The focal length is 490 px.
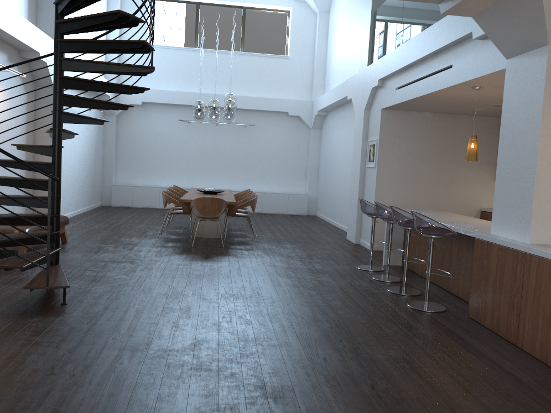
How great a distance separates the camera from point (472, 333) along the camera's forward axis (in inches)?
174

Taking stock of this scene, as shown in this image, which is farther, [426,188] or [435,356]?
[426,188]

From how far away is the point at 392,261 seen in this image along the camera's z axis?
746 centimetres

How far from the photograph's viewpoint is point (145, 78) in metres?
14.0

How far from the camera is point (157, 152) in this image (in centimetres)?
1423

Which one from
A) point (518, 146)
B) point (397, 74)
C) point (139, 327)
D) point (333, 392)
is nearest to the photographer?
point (333, 392)

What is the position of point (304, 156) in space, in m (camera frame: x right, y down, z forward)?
(0.87, -1.50, 14.74)

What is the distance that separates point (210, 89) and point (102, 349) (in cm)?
1158

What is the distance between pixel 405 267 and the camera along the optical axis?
229 inches

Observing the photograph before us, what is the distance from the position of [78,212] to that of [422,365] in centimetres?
980

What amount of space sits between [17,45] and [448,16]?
6.16 meters

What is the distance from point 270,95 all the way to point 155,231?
21.5 ft

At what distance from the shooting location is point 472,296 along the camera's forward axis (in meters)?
4.89

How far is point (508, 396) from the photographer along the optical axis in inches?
126

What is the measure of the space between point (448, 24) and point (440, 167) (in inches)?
131

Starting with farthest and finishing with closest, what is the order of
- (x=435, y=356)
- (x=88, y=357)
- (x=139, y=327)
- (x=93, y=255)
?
1. (x=93, y=255)
2. (x=139, y=327)
3. (x=435, y=356)
4. (x=88, y=357)

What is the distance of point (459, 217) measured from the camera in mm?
6526

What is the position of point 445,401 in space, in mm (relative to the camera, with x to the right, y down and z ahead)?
(1060, 1217, 3068)

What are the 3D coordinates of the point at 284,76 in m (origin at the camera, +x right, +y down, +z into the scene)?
(0.25, -3.85, 14.45)

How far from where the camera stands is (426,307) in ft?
16.9

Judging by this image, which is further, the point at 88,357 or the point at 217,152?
the point at 217,152

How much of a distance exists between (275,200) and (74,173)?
5570 millimetres
